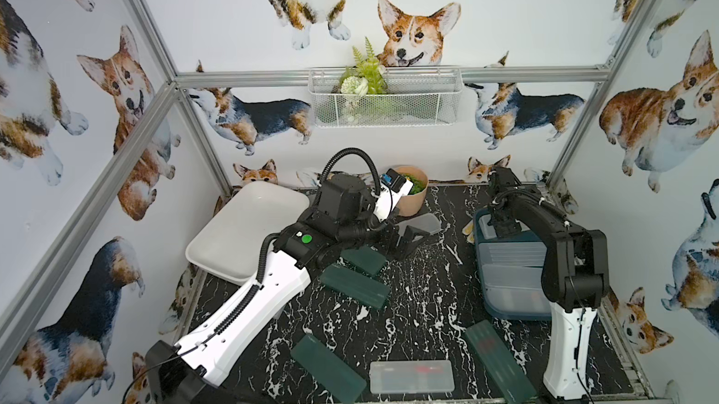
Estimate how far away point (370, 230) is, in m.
0.664
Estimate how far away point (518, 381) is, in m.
0.809
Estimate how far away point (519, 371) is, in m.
0.832
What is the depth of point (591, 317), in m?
0.614
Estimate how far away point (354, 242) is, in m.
0.596
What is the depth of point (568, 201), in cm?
120.4
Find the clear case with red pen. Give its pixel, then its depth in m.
(427, 376), 0.824 m
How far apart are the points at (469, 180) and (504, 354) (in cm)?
63.8
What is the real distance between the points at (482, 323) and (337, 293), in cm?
40.1
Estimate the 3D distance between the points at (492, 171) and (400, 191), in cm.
37.8
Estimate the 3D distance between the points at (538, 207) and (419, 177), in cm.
48.4
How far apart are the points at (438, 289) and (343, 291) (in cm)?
27.2
